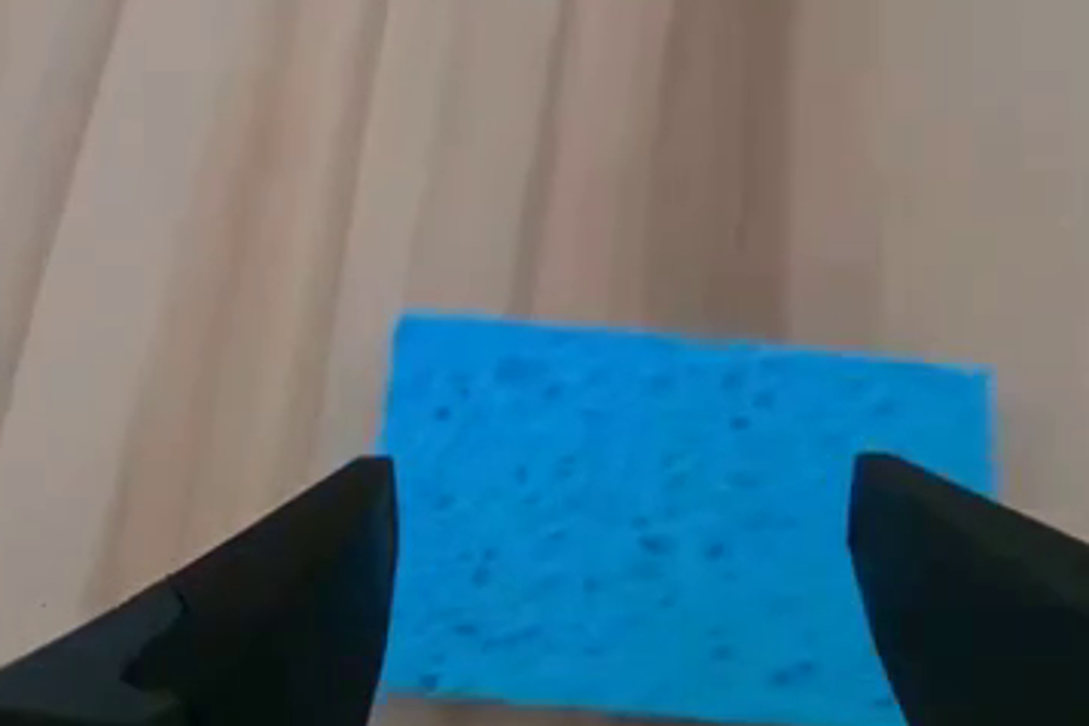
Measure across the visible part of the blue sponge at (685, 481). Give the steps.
Real span ~ 6.1 cm
Endpoints: (664, 715), (699, 341)
Apparent span = sqrt((699 - 664)**2 + (715 - 341)**2) = 376 px
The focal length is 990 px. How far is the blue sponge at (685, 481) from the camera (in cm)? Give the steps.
Distance = focal length * real span / apparent span = 990 * 6.1 / 376 = 16.1 cm
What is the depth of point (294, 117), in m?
0.20
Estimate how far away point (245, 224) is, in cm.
19.3
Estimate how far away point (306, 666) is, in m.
0.08
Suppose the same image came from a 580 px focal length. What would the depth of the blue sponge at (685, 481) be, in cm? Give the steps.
Distance = focal length * real span / apparent span = 580 * 6.1 / 376 = 9.4 cm
